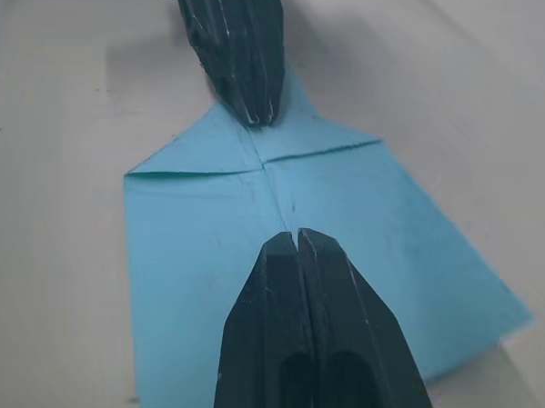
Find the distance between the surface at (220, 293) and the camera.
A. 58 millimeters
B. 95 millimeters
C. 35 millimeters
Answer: B. 95 millimeters
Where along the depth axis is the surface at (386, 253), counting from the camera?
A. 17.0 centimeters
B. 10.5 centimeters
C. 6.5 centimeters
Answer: B. 10.5 centimeters
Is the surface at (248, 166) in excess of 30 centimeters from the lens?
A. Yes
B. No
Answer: B. No
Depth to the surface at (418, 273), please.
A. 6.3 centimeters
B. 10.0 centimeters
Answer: B. 10.0 centimeters
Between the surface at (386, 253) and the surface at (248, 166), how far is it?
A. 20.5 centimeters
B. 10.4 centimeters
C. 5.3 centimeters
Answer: C. 5.3 centimeters
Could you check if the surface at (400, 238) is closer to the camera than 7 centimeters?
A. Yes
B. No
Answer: B. No
